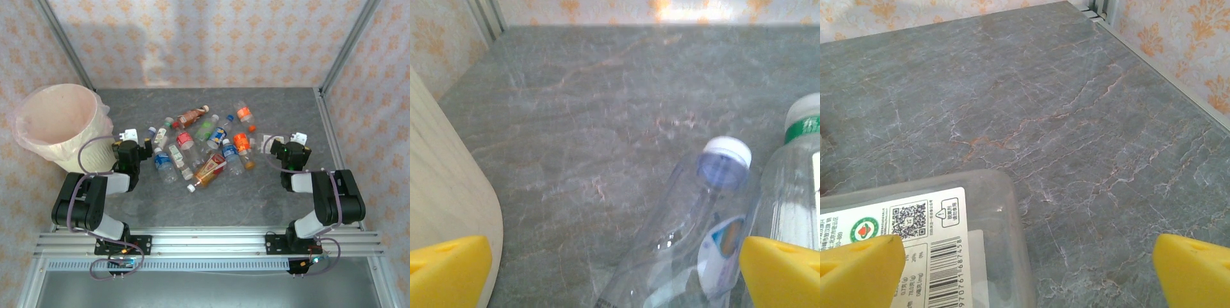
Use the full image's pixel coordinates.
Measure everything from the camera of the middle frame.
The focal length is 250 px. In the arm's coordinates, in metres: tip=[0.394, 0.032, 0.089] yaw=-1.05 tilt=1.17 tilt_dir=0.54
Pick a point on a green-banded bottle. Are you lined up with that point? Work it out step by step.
Green-banded bottle: at (801, 167)
Going straight down, the gripper lands at: (619, 273)
Gap right in the picture ≈ 0.100 m
Gap up in the picture ≈ 0.048 m
Picture right, in the arm's axes = (cos(yaw), sin(yaw)) = (cos(-1.05), sin(-1.05)) = (0.498, -0.867)
Picture up, in the arm's axes = (-sin(yaw), cos(yaw)) = (0.867, 0.498)
Move = gap right × picture right + gap up × picture up = 0.100 × (0.498, -0.867) + 0.048 × (0.867, 0.498) = (0.091, -0.063) m
Target = tip + move = (0.394, 0.032) + (0.091, -0.063) = (0.485, -0.031) m
Distance to move = √(0.091² + (-0.063)²) = 0.111 m
Lined up (within 0.02 m)? 0.111 ≥ 0.02, so no
